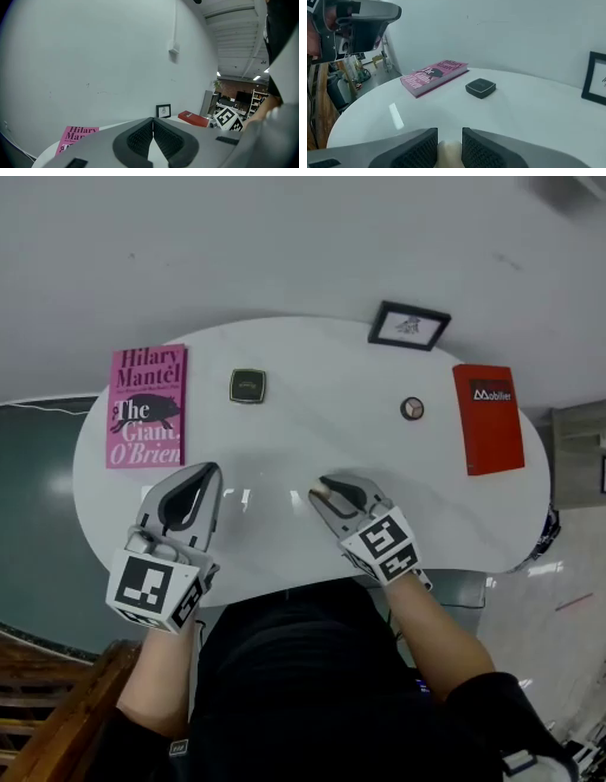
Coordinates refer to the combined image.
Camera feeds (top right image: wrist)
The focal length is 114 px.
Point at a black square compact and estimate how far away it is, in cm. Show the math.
Pixel: (481, 87)
Endpoints: (469, 83), (492, 93)
Size in the image = sqrt((492 - 469)^2 + (93 - 83)^2) = 25 px
Real size: about 7.0 cm
Depth = focal length * real size / size in the image = 114 * 7.0 / 25 = 31.9 cm
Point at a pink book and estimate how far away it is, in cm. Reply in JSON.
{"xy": [434, 76], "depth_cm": 40.4}
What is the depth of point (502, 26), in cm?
36.3
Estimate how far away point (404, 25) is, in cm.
131.5
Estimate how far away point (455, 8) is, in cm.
52.0
